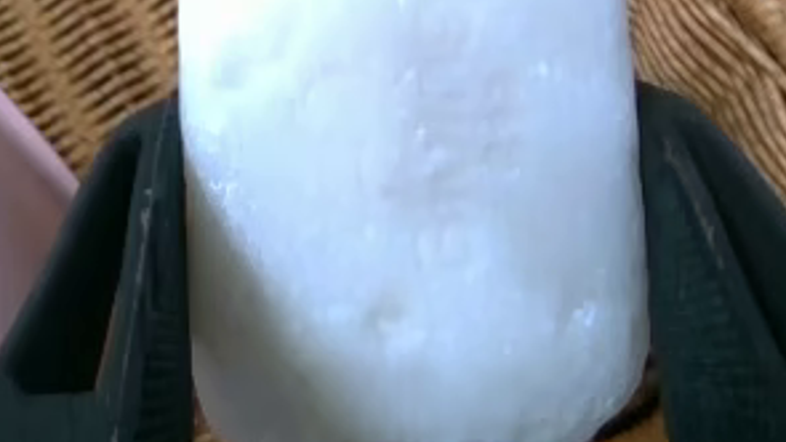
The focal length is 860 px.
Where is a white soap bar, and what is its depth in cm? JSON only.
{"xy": [406, 49], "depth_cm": 10.5}
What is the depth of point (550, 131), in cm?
10.5
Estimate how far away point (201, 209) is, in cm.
10.7
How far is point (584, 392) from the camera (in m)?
0.106
